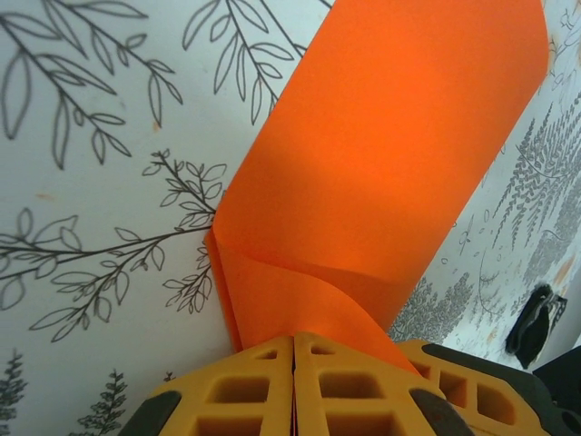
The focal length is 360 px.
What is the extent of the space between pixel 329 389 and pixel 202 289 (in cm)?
3.3

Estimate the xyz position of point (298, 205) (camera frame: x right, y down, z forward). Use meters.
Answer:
(0.003, -0.003, 0.084)

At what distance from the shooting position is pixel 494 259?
0.685ft

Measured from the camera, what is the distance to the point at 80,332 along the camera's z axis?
0.061 meters

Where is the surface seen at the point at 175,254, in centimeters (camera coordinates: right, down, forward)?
(-2.1, 0.7, 6.8)

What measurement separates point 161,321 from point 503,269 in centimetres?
23.2

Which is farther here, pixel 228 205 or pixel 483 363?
pixel 483 363

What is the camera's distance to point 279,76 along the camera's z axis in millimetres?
67

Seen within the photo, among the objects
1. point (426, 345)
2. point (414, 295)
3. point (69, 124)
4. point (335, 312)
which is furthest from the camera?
point (414, 295)

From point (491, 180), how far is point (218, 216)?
138mm

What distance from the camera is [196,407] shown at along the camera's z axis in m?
0.059

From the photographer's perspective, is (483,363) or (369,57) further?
(483,363)

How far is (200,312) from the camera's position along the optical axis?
0.077 meters

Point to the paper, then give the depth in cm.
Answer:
[390,154], 10.0 cm

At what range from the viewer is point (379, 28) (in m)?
0.079

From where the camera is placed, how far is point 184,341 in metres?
0.077

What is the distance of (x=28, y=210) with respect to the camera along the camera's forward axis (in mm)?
49

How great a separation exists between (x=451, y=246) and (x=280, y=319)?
100mm
